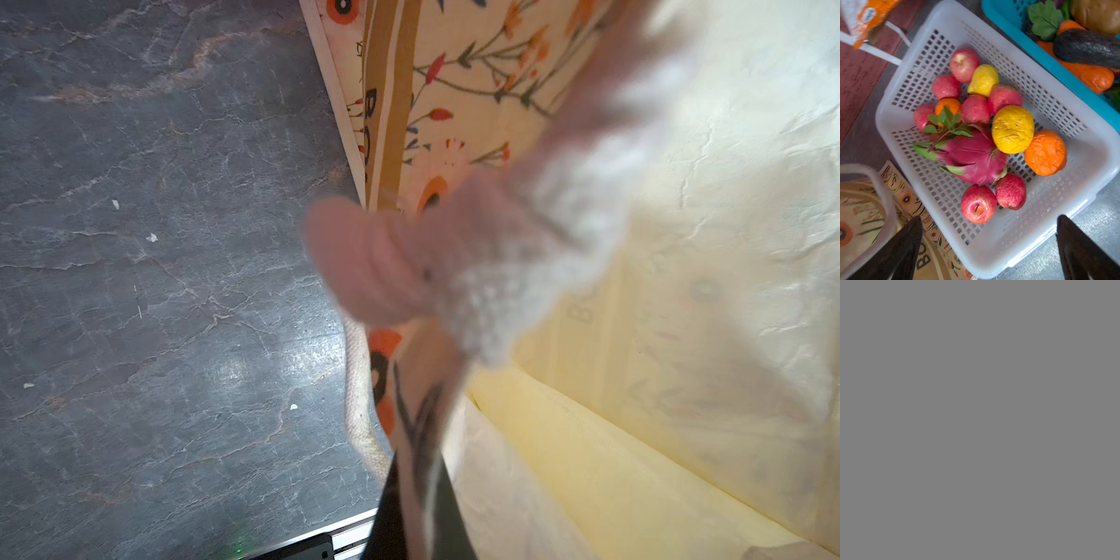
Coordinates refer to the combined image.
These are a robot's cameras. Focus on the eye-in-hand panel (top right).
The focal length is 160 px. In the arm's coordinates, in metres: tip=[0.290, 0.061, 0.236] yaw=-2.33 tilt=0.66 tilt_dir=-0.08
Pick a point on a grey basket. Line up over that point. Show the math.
Grey basket: at (1105, 155)
Where the gripper would land: (1033, 172)
Gap right in the picture ≈ 0.086 m
Gap up in the picture ≈ 0.032 m
Picture right, in the arm's axes = (cos(yaw), sin(yaw)) = (cos(-2.33), sin(-2.33)) = (-0.688, -0.725)
Picture up, in the arm's axes = (-sin(yaw), cos(yaw)) = (0.725, -0.688)
Move = gap right × picture right + gap up × picture up = 0.086 × (-0.688, -0.725) + 0.032 × (0.725, -0.688) = (-0.036, -0.084) m
Goal = tip + move = (0.290, 0.061) + (-0.036, -0.084) = (0.254, -0.023) m
Distance to move = √((-0.036)² + (-0.084)²) = 0.091 m
Lined up before the move (within 0.02 m)? 0.091 ≥ 0.02, so no
